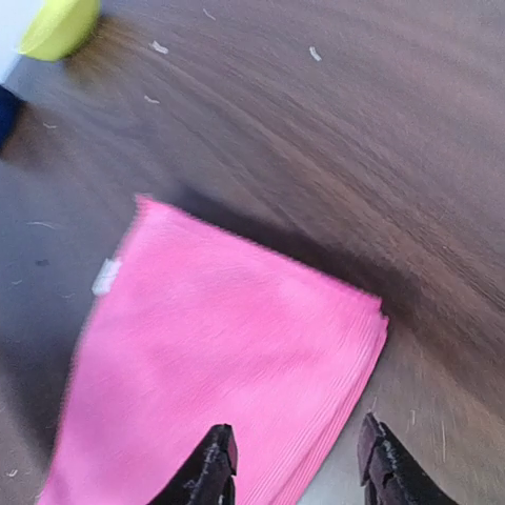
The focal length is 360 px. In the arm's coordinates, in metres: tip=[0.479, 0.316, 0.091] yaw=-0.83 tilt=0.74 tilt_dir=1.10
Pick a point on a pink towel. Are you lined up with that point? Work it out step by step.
Pink towel: at (214, 330)
Where the gripper would land if lowered vertically: (337, 409)
Gap right in the image ≈ -0.060 m
Gap up in the image ≈ 0.036 m
Image right, in the arm's axes = (cos(yaw), sin(yaw)) = (cos(-0.83), sin(-0.83)) = (0.675, -0.738)
Image up, in the arm's axes = (-sin(yaw), cos(yaw)) = (0.738, 0.675)
Move = gap right * image right + gap up * image up = -0.060 * (0.675, -0.738) + 0.036 * (0.738, 0.675) = (-0.014, 0.069) m
Target = tip + move = (0.479, 0.316) + (-0.014, 0.069) = (0.465, 0.385) m
Distance to move = sqrt((-0.014)^2 + 0.069^2) = 0.070 m
Lined up (within 0.02 m)? 0.070 >= 0.02, so no
